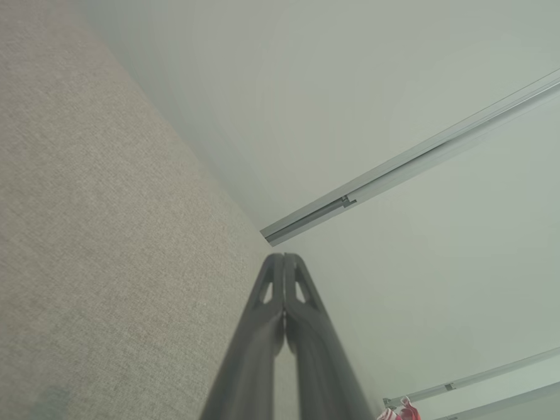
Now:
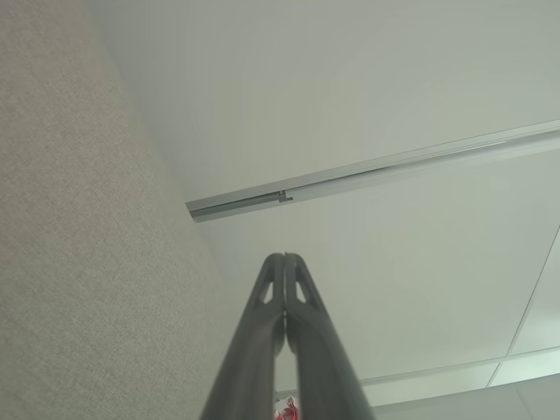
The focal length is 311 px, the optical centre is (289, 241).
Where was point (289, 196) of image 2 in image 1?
[352, 199]
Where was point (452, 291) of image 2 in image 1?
out of view
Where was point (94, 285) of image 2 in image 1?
[207, 312]
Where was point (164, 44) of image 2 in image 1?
[210, 100]
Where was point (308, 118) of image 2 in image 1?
[352, 119]
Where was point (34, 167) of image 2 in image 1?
[145, 229]
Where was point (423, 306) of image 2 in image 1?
[533, 277]
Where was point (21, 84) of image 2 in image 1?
[121, 170]
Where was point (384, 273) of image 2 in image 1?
[476, 251]
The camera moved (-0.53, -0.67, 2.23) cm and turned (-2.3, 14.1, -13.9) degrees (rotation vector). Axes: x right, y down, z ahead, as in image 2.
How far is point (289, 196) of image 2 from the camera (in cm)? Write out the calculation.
Same point in image 1: (352, 199)
Lens distortion: small
With the camera's turn undone = (352, 199) rotated by (2.3, -14.1, 13.9) degrees = (285, 194)
Parallax in x = 285 − 289 = -4 px, too small to triangulate
Depth by eye ≈ 76.1 cm
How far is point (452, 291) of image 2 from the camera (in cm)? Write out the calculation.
Same point in image 1: out of view, so can't triangulate
Depth by eye ≈ 101.1 cm
